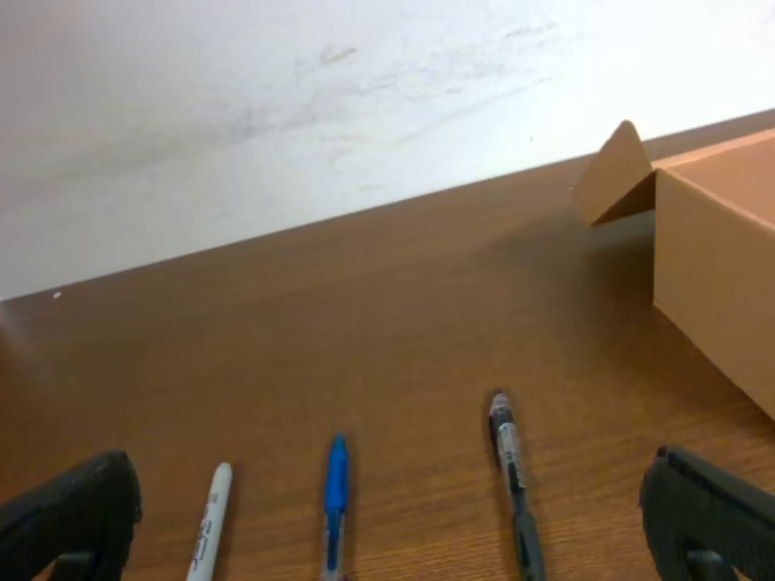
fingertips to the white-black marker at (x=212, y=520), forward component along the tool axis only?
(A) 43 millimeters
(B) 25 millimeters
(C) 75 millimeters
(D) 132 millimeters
D
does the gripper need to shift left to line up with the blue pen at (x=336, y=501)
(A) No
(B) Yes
B
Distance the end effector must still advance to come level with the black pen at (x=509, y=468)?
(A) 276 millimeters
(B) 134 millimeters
B
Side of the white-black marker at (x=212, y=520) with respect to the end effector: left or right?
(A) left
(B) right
A
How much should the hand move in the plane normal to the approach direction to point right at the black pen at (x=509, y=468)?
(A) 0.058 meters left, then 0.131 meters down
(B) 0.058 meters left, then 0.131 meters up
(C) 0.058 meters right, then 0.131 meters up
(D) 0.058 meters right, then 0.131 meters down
D
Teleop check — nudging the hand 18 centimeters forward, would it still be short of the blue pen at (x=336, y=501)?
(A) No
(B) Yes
A
